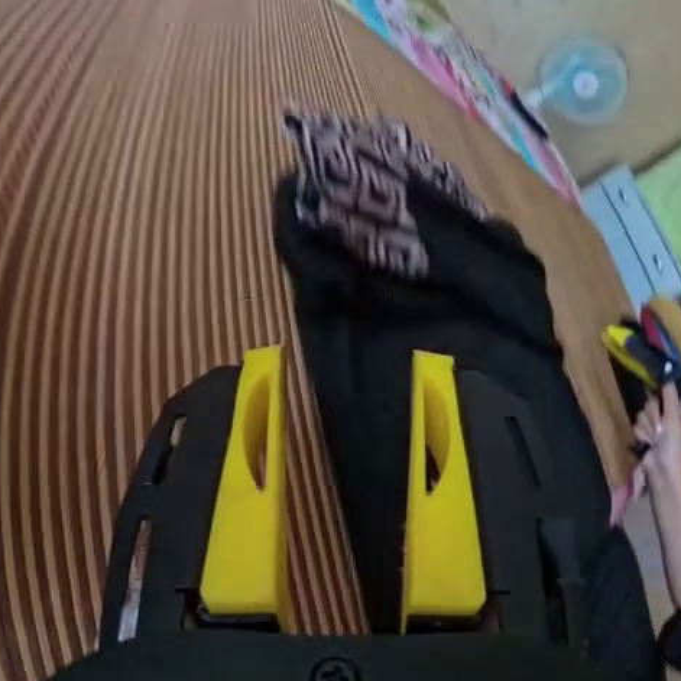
Which one is more in the foreground, the spot at pixel (100,88) or the spot at pixel (99,246)?
A: the spot at pixel (100,88)
B: the spot at pixel (99,246)
B

Quick one: the spot at pixel (405,67) or the spot at pixel (514,326), which is farther out from the camera?
A: the spot at pixel (514,326)
B: the spot at pixel (405,67)
B

Is the spot at pixel (36,278) nearer to the point the photo was taken from than the spot at pixel (180,557)?
A: Yes
B: No
B

From the camera, how far is the spot at pixel (20,227)?
A: 297 millimeters
B: 161 millimeters
B

Give me the direct distance from the spot at pixel (514,326) to the spot at pixel (20,227).
A: 424 millimeters
B: 719 millimeters
C: 250 millimeters
D: 1219 millimeters
A

